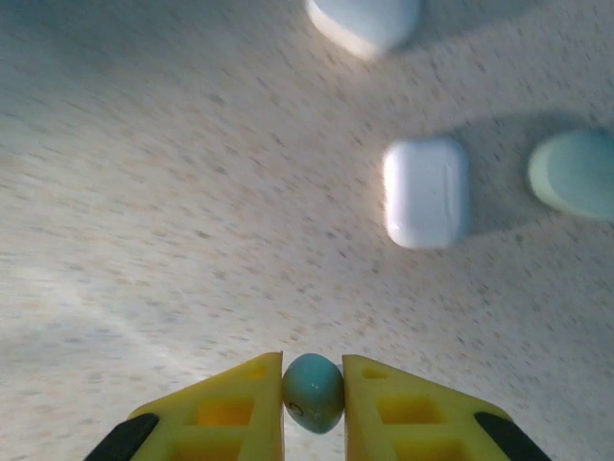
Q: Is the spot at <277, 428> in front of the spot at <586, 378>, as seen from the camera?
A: Yes.
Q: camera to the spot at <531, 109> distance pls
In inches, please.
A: Approximately 8.5 in.
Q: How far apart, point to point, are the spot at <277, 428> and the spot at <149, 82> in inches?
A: Approximately 7.8 in.
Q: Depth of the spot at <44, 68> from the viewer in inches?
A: Approximately 7.9 in.
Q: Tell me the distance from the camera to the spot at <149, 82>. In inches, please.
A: Approximately 8.0 in.
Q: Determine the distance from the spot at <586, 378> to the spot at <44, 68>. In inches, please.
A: Approximately 14.0 in.
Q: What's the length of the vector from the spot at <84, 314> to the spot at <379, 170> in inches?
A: Approximately 7.1 in.
